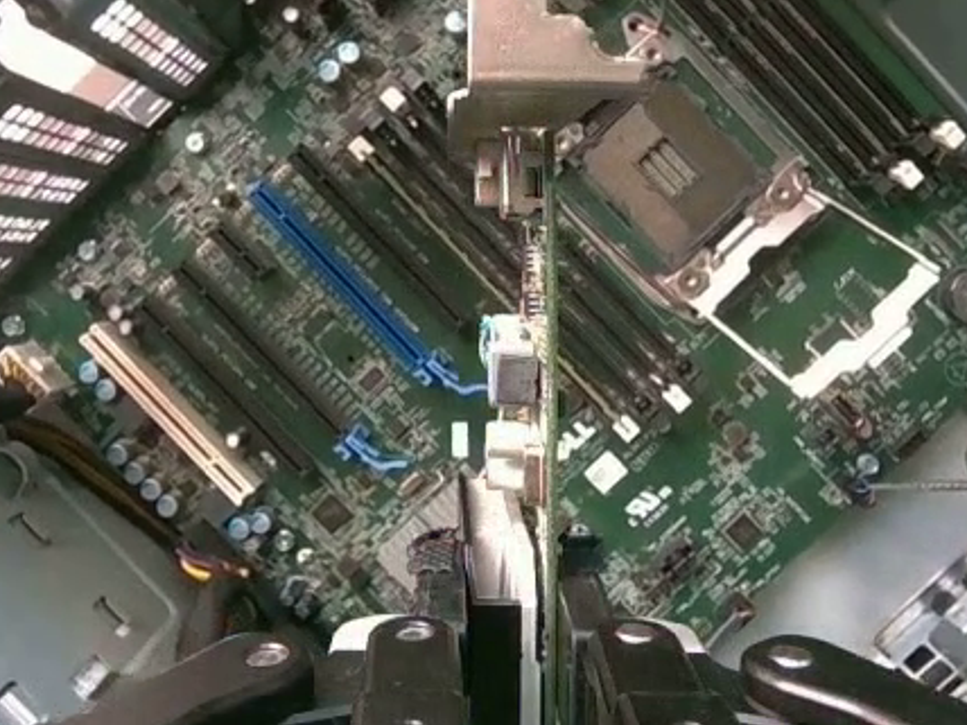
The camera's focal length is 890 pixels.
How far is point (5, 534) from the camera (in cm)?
27.6
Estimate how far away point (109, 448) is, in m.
0.338
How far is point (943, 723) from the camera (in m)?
0.089
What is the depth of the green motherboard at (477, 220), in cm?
33.8
